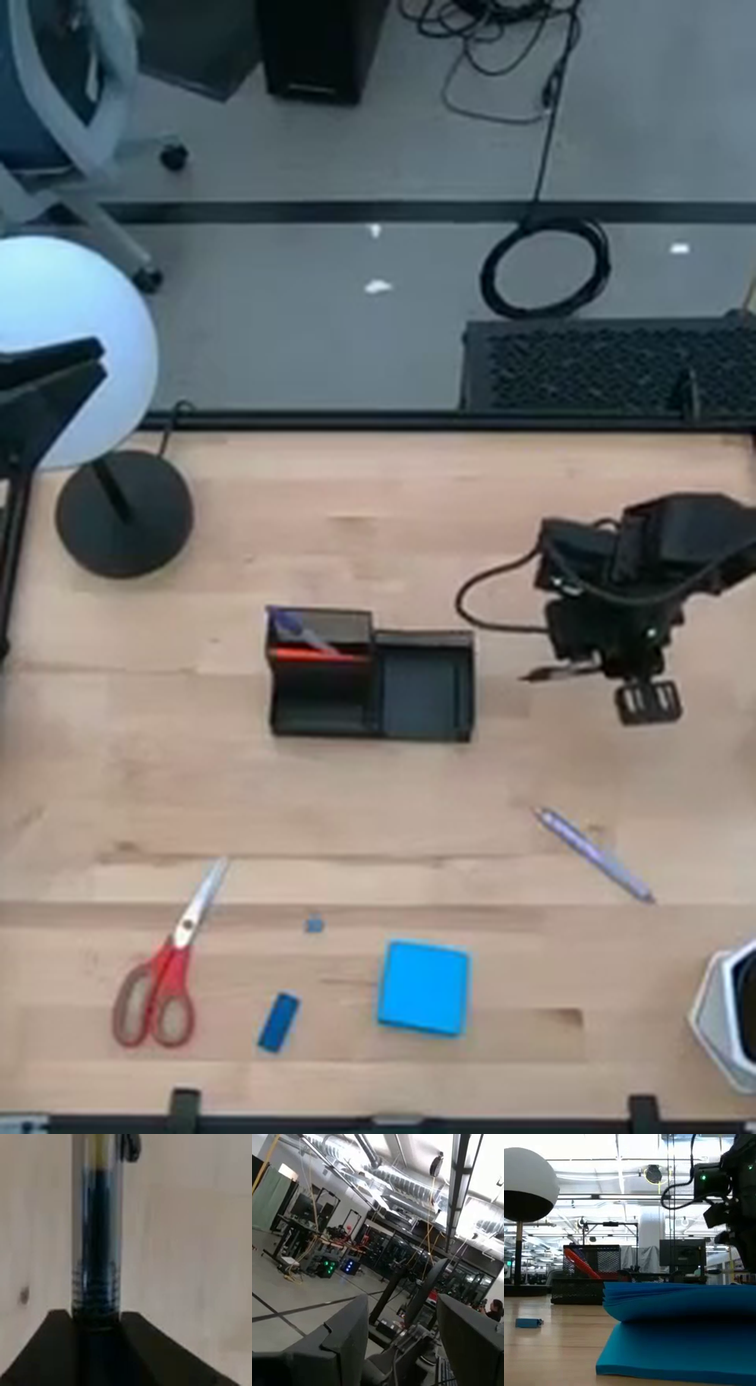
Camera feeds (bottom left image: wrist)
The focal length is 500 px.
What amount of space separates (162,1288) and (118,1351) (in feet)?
0.25

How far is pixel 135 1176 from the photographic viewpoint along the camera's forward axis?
157 mm

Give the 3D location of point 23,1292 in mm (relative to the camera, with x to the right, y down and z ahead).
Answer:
(-35, 11, 166)

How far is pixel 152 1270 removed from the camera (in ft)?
0.55

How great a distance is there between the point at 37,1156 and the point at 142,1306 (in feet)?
0.20

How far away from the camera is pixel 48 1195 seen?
0.514 feet

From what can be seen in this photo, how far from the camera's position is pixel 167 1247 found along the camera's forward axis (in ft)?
0.54

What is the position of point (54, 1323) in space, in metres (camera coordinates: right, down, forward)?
(-0.014, 0.012, 0.097)

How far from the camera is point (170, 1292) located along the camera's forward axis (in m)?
0.17

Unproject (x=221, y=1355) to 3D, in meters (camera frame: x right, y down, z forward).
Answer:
(0.031, 0.032, 0.178)

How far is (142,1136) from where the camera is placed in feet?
0.50

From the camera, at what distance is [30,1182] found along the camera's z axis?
0.509 feet

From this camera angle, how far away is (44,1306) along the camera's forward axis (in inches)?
6.62

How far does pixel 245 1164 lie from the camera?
0.520ft
